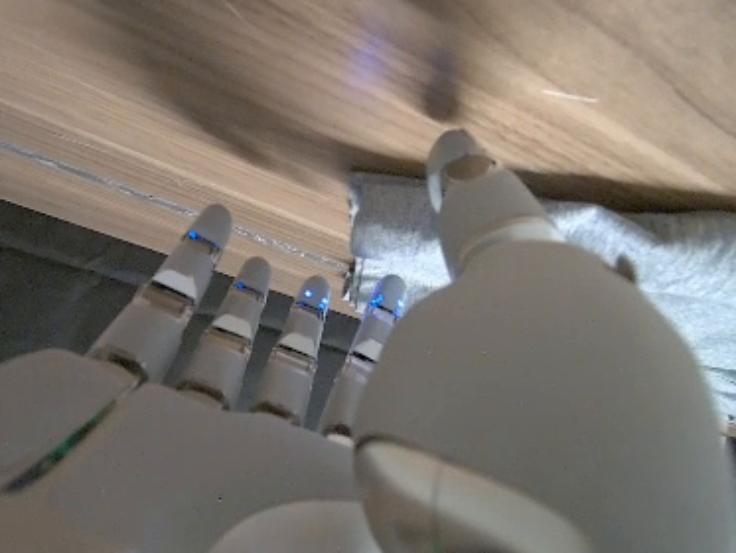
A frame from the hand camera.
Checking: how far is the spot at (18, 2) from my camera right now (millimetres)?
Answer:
131 millimetres
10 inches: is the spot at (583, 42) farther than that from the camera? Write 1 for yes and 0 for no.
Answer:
0
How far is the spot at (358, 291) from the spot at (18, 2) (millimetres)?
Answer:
249 millimetres
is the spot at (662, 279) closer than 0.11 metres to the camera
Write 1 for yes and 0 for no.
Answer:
0
